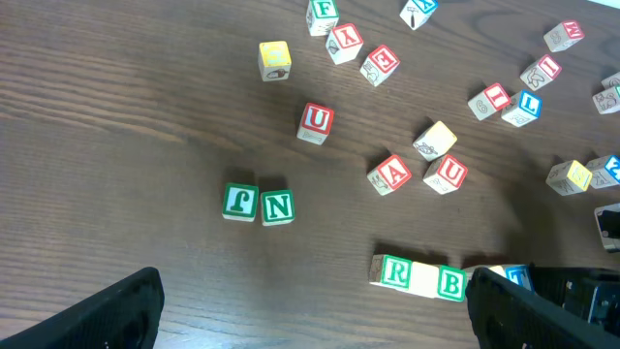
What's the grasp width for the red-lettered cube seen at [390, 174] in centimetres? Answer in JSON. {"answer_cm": 3.9}
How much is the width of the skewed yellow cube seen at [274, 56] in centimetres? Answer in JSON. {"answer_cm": 3.5}
